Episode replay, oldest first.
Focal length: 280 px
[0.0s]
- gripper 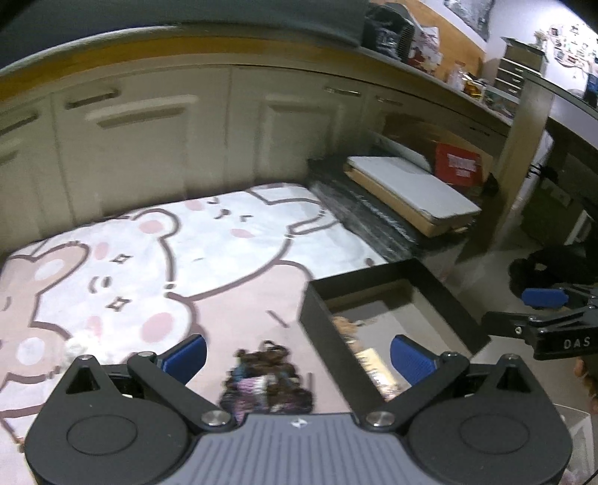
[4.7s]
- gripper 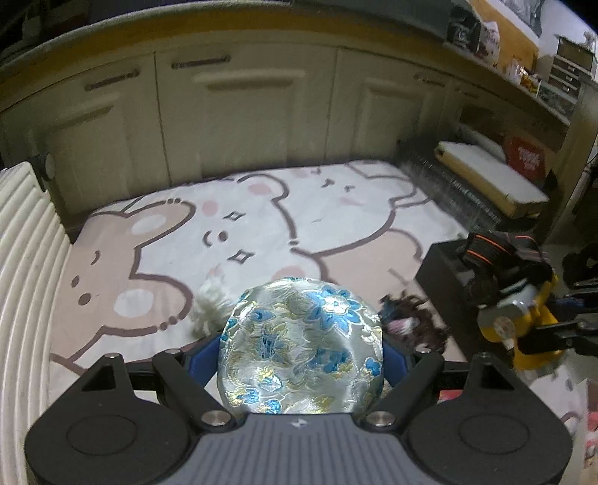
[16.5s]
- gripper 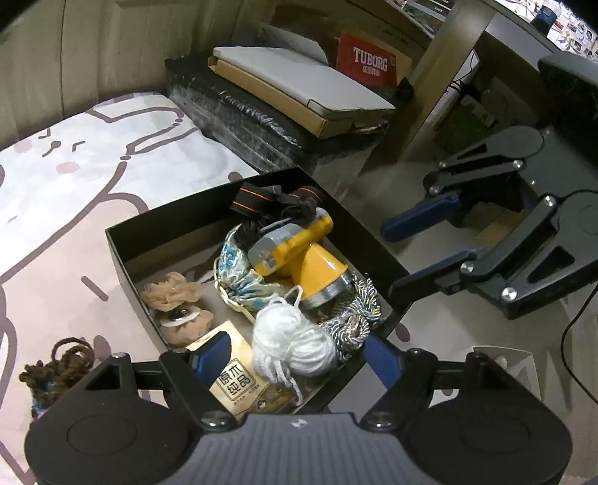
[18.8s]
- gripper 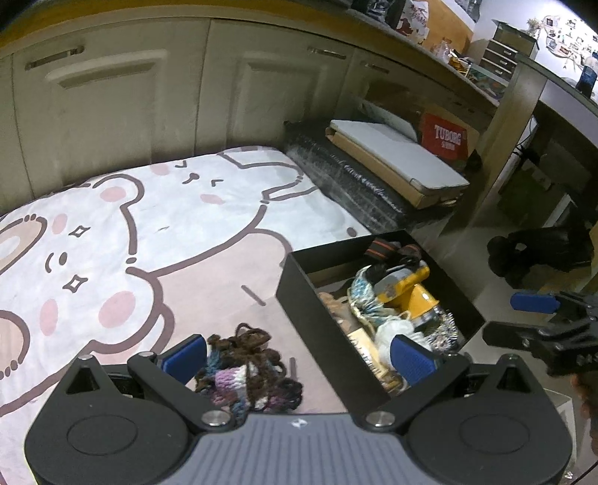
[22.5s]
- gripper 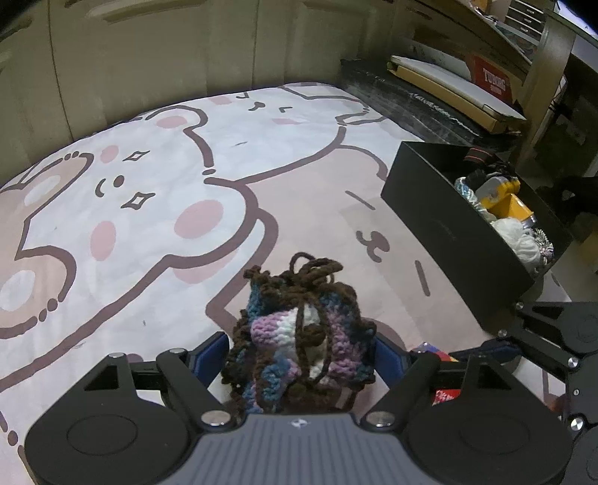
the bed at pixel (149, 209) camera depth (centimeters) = 24
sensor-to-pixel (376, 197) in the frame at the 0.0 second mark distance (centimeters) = 51
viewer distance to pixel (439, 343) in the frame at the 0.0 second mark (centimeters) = 37
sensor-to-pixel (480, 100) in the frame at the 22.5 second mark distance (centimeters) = 31
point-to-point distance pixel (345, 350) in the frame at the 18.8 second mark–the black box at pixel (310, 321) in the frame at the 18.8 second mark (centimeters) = 5
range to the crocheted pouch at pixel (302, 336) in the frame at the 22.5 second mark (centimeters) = 13
